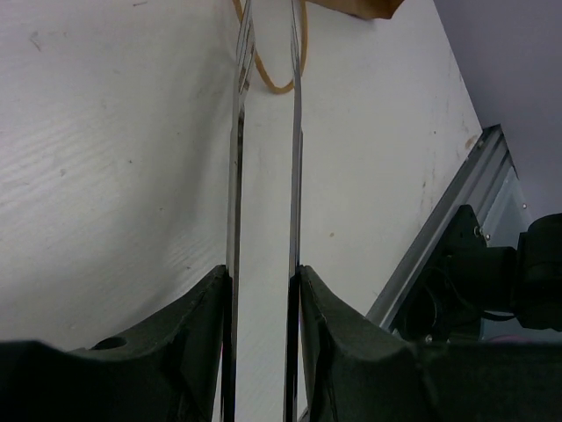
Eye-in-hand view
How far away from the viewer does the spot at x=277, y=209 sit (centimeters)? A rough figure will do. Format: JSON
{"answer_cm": 24}
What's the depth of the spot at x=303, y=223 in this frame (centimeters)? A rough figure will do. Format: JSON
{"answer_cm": 26}
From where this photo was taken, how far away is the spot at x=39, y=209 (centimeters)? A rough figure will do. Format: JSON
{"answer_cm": 15}
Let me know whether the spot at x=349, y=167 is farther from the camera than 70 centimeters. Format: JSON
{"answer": false}
